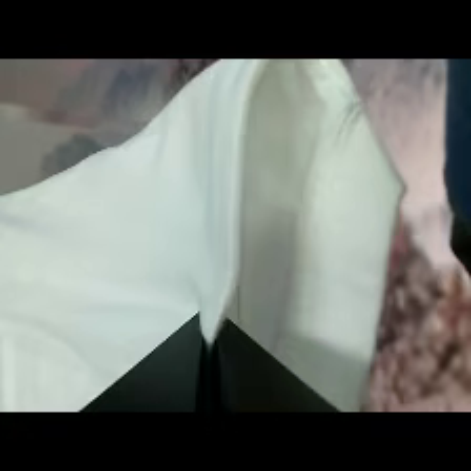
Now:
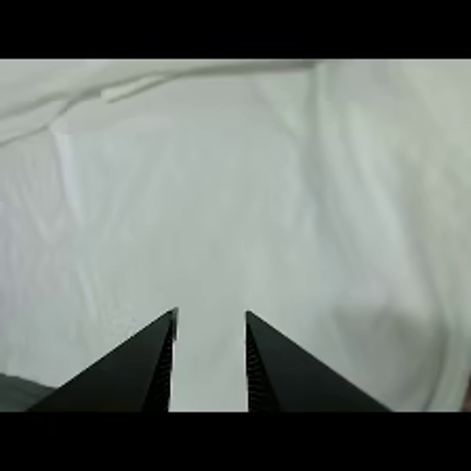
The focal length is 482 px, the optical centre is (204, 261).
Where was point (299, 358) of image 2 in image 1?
on the gripper
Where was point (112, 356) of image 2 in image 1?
on the gripper
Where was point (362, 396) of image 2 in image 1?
on the gripper
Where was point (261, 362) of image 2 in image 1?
on the gripper
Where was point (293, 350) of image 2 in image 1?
on the gripper
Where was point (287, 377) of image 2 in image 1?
on the gripper
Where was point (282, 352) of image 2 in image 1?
on the gripper
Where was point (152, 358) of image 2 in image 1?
on the gripper
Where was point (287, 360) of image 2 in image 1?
on the gripper
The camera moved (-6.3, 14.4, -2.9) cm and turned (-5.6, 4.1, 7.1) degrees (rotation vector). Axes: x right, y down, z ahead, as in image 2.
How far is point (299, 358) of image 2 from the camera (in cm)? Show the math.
Match in image 1: it moves with the camera, so can't triangulate
Depth by eye ≈ 12.8 cm
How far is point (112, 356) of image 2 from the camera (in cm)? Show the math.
Match in image 1: it moves with the camera, so can't triangulate
Depth by eye ≈ 12.8 cm
